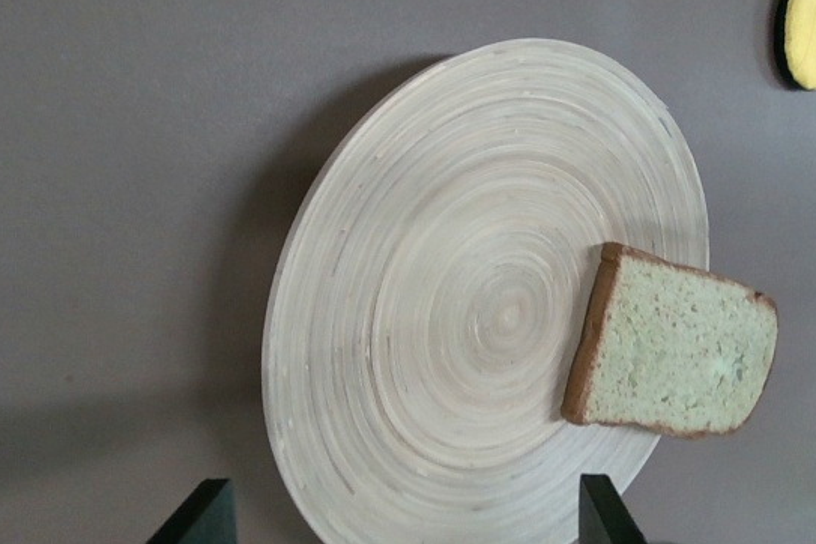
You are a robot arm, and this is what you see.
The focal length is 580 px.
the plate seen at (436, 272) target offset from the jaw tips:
0.5 cm to the right, then 4.7 cm up, then 14.8 cm forward
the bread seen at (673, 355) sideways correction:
15.7 cm to the right
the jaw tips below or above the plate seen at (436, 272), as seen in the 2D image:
below
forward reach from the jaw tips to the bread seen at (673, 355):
21.1 cm
